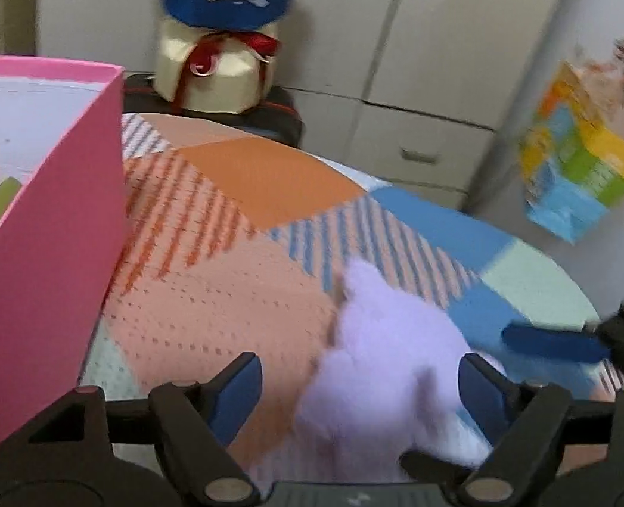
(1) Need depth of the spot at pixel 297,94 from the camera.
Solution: In camera coordinates, the spot at pixel 297,94 has a depth of 0.874 m.
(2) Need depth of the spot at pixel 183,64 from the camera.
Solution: In camera coordinates, the spot at pixel 183,64 has a depth of 0.589 m.
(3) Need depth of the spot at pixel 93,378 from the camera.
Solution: In camera coordinates, the spot at pixel 93,378 has a depth of 0.195 m.
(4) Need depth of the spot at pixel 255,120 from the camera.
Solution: In camera coordinates, the spot at pixel 255,120 has a depth of 0.696 m.
